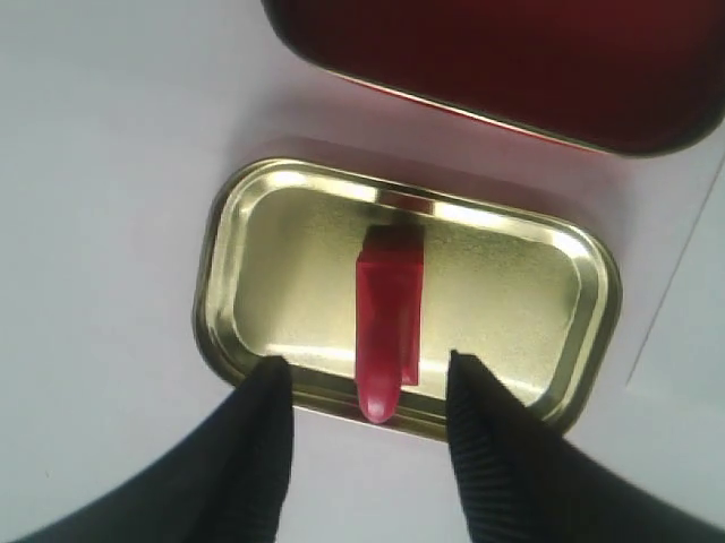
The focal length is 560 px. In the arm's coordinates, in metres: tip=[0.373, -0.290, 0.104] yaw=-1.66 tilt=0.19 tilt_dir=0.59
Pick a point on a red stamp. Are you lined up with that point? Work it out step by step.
Red stamp: pixel (391, 299)
Spot straight below the gripper: (384, 323)
Offset right in the picture ≈ 0.001 m
Offset up in the picture ≈ 0.006 m
Picture right, in the arm's axes = (cos(yaw), sin(yaw)) = (cos(-1.66), sin(-1.66)) = (-0.089, -0.996)
Picture up, in the arm's axes = (-sin(yaw), cos(yaw)) = (0.996, -0.089)
Move = offset right × picture right + offset up × picture up = 0.001 × (-0.089, -0.996) + 0.006 × (0.996, -0.089) = (0.006, -0.002) m
Target = tip + move = (0.373, -0.290) + (0.006, -0.002) = (0.379, -0.292) m
Distance to move = √(0.006² + (-0.002)²) = 0.006 m
Lined up (within 0.02 m)? 0.006 < 0.02, so yes
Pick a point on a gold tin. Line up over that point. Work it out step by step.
Gold tin: pixel (213, 286)
Spot straight below the gripper: (384, 323)
Offset right in the picture ≈ -0.061 m
Offset up in the picture ≈ 0.003 m
Picture right, in the arm's axes = (cos(yaw), sin(yaw)) = (cos(-1.66), sin(-1.66)) = (-0.089, -0.996)
Picture up, in the arm's axes = (-sin(yaw), cos(yaw)) = (0.996, -0.089)
Move = offset right × picture right + offset up × picture up = -0.061 × (-0.089, -0.996) + 0.003 × (0.996, -0.089) = (0.008, 0.060) m
Target = tip + move = (0.373, -0.290) + (0.008, 0.060) = (0.381, -0.230) m
Distance to move = √(0.008² + 0.060²) = 0.061 m
Lined up already (within 0.02 m)? 0.061 ≥ 0.02, so no
